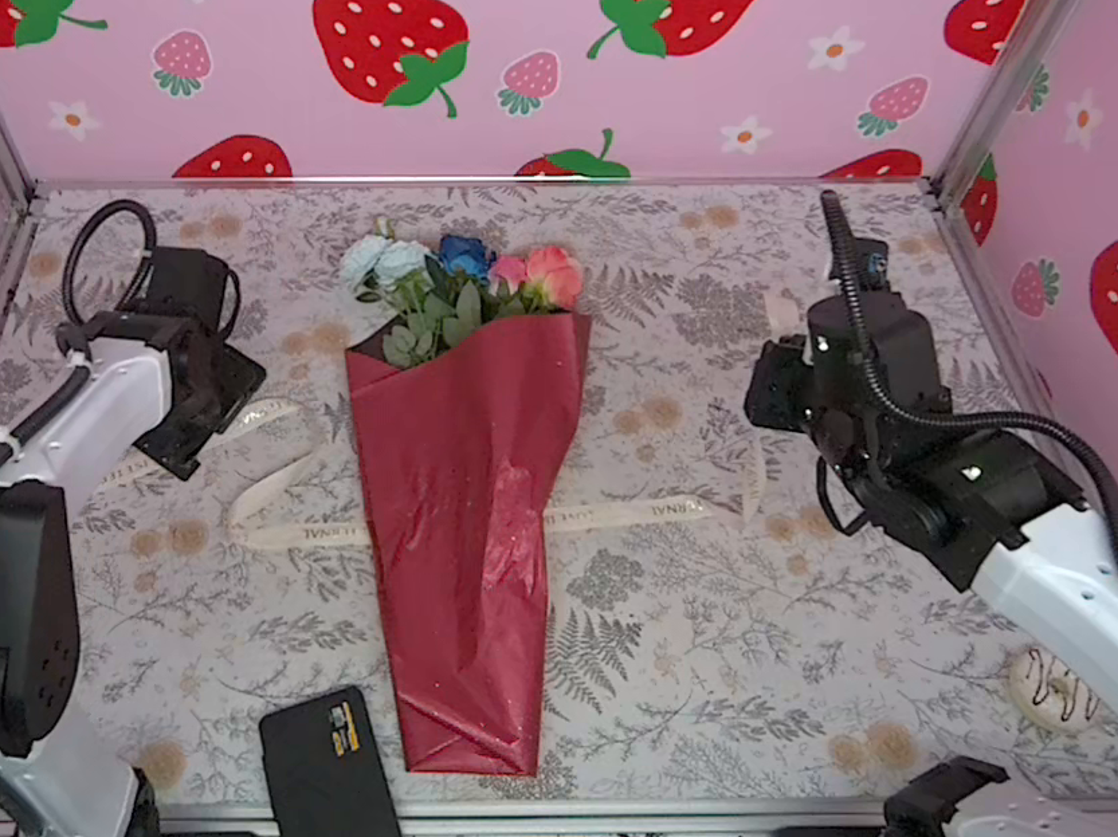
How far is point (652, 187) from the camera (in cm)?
124.6
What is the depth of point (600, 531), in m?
0.948
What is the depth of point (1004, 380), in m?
1.067
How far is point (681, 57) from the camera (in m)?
1.141
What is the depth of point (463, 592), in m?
0.861
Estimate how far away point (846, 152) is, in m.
1.251
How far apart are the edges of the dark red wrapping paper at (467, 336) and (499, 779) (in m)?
0.400
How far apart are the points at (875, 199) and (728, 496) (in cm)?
50.1
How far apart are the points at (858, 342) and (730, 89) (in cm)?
66.3
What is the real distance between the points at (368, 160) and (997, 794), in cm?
90.5
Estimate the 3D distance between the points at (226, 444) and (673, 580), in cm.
46.0
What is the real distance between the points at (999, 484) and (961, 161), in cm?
82.9
